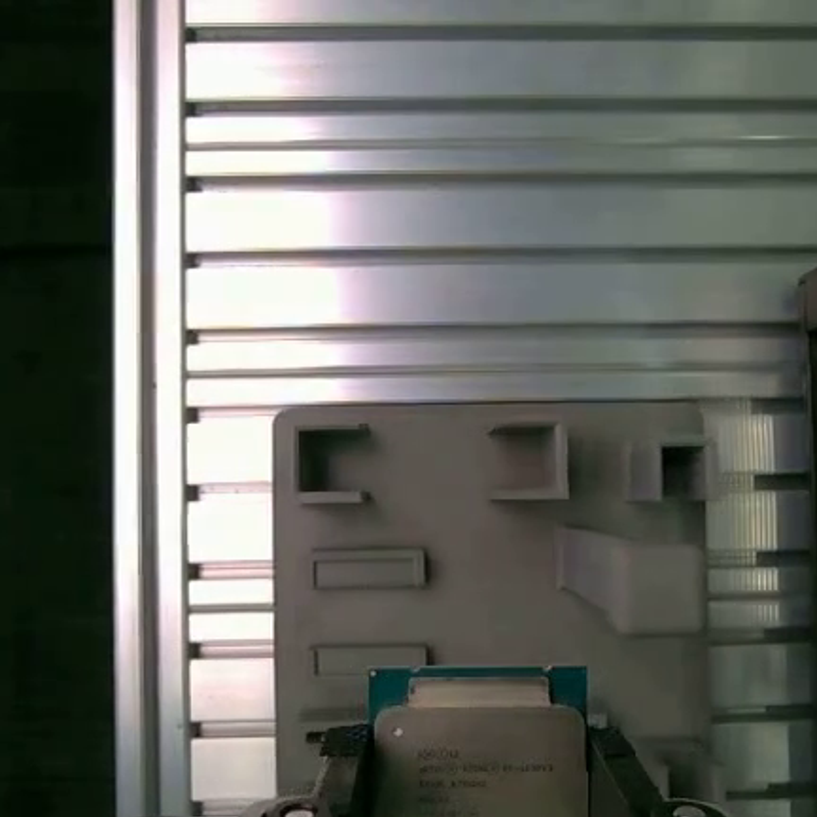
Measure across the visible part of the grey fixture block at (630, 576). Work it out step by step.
Real size ≈ 2.9 cm
Edges: (622, 632), (635, 544)
Size in pixels = √((635 - 622)² + (632 - 544)²) = 89 px
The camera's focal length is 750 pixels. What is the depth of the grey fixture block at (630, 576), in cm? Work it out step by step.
Depth = focal length × real size / size in pixels = 750 × 2.9 / 89 = 24.4 cm
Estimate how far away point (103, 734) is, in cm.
118.5
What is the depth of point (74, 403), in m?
1.21
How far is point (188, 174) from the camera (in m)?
0.39
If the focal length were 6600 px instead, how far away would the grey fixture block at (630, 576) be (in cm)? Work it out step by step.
Depth = focal length × real size / size in pixels = 6600 × 2.9 / 89 = 215.1 cm
